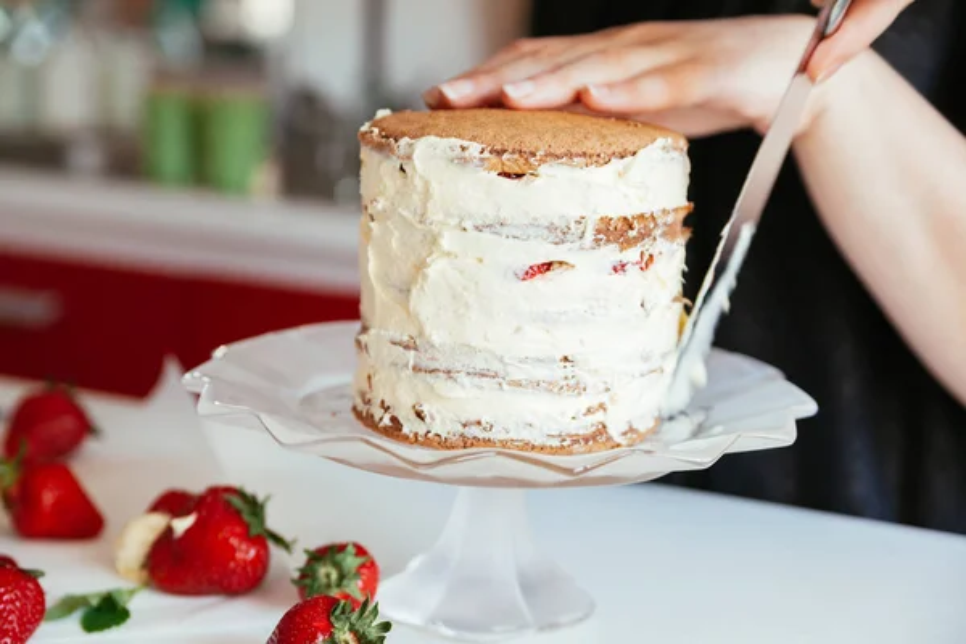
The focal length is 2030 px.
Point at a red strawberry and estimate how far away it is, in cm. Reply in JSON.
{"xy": [214, 546], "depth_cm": 91.4}
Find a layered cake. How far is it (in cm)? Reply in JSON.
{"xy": [519, 277], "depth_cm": 88.4}
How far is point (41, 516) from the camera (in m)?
0.968
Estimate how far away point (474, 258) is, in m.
0.886
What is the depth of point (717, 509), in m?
1.078
